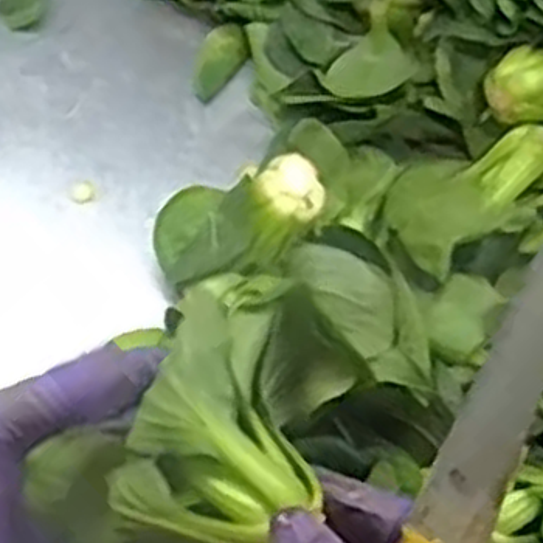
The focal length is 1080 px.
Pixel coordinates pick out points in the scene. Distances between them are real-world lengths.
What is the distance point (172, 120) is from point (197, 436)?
0.382 meters

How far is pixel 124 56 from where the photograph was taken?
0.719 meters

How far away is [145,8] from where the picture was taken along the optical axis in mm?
737

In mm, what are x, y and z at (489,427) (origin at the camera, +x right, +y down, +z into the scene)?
(64, 46, 326)

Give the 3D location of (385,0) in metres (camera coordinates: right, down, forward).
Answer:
(0.066, -0.159, 0.656)

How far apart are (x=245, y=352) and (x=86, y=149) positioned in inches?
13.63

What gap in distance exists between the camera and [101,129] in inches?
27.23

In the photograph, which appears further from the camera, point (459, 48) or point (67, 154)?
point (67, 154)

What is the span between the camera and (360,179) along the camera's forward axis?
0.621 meters

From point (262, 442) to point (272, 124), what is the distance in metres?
0.367

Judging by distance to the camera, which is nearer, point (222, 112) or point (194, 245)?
point (194, 245)

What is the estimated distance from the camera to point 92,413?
39.9 cm

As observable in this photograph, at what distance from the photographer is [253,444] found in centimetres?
35.5

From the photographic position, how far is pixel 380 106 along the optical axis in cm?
62.5

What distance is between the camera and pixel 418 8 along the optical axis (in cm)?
65.0

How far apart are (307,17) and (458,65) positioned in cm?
11.0

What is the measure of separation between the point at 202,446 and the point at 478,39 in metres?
0.333

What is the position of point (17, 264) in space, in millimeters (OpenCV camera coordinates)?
(-153, -4, 645)

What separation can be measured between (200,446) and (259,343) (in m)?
0.043

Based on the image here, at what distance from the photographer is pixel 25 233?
0.651 meters
